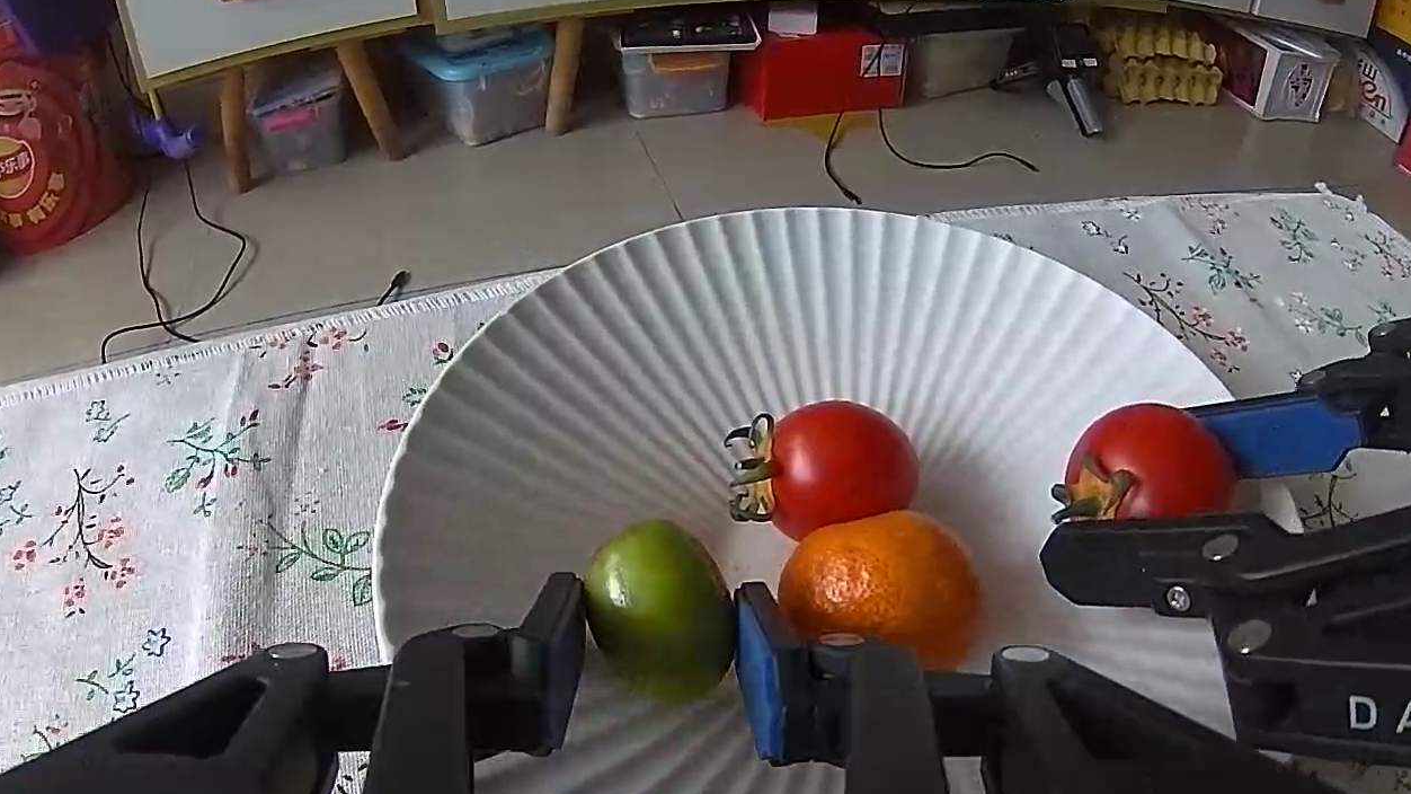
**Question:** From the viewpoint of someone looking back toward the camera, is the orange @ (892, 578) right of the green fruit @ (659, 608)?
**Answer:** No

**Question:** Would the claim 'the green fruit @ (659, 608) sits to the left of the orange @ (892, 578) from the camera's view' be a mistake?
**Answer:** No

